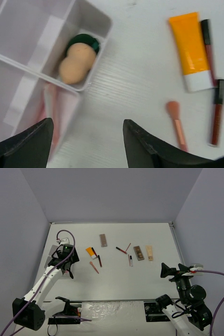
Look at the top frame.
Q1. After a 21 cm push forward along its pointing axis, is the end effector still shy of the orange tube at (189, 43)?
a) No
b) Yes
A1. a

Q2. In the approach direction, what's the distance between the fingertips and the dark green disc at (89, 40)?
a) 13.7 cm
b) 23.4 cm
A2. a

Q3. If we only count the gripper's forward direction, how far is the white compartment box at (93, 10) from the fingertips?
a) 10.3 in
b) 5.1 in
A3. b

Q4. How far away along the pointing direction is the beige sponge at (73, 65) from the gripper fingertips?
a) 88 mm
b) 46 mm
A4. a

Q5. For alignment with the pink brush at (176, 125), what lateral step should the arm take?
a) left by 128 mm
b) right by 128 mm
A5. b

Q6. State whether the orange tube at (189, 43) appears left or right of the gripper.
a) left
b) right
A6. b

